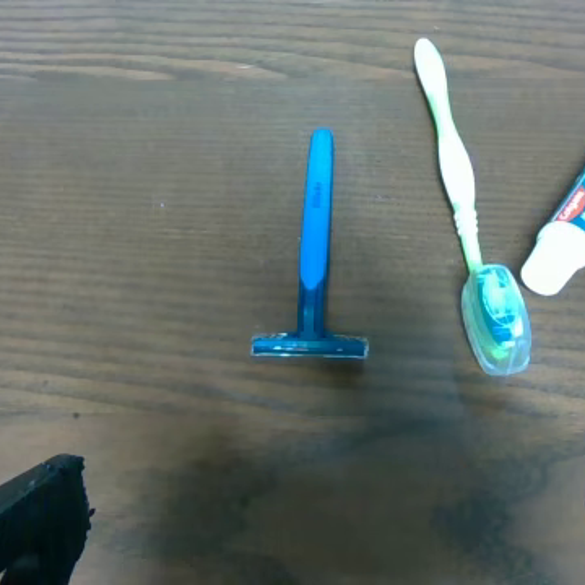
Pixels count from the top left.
remaining TCP advance to the toothbrush @ (494, 314): 91 millimeters
sideways alignment to the razor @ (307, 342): 6 millimeters to the left
jaw tips to the razor forward along the approach axis: 98 millimeters
the toothbrush @ (494, 314) lateral side vs the fingertips: right
